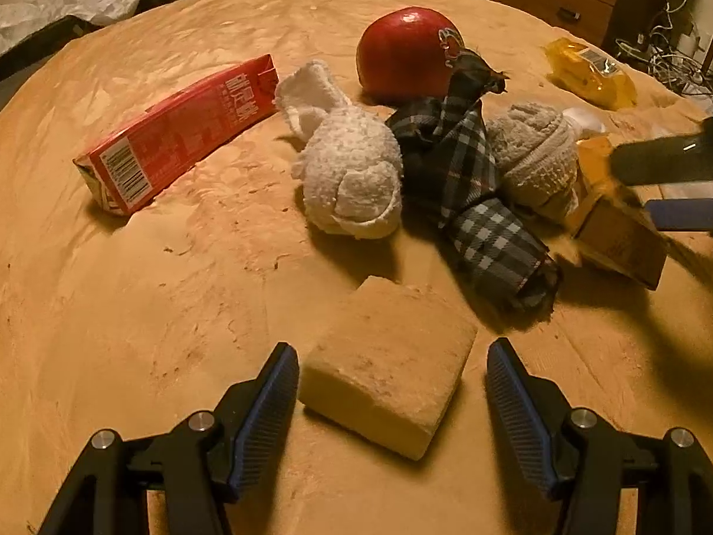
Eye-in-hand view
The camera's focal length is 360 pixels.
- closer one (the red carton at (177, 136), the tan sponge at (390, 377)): tan sponge
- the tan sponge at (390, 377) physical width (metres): 0.039
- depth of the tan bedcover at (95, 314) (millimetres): 113
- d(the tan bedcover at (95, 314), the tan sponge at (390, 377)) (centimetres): 12.8
